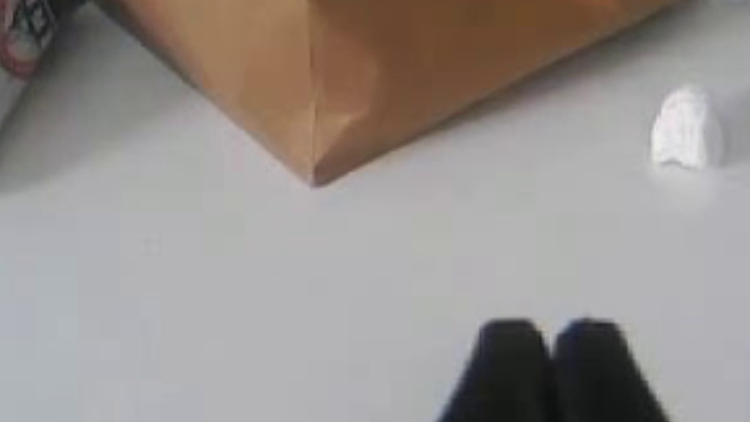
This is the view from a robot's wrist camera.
estimated width of the torn paper scrap at (688, 141) (inches): 0.8
